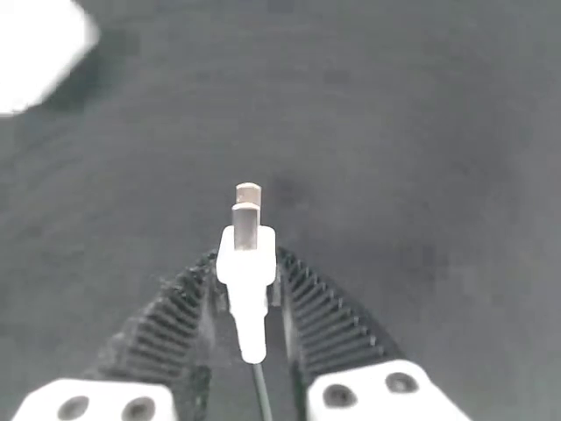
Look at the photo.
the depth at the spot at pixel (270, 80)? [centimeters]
12.1cm

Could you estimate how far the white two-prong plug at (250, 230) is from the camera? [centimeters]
10.9cm

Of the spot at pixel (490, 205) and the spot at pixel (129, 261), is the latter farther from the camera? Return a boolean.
false

